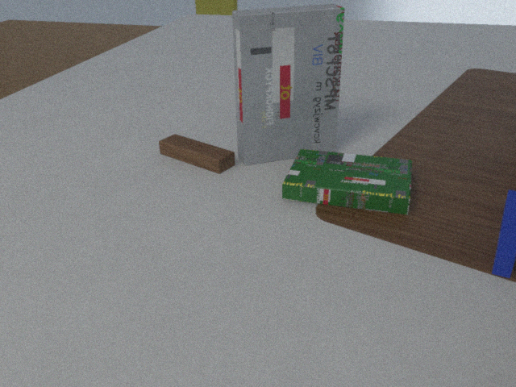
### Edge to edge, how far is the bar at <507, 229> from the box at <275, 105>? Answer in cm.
14.4cm

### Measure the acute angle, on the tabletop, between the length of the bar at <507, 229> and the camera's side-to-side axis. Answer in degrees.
63°

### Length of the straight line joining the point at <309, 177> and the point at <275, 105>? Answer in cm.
7.4cm

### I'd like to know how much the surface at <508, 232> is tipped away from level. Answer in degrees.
0°

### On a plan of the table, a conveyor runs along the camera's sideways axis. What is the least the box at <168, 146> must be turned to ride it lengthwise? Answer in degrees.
37°

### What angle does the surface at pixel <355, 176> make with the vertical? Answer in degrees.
90°

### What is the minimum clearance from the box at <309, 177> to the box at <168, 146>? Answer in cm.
5.2cm

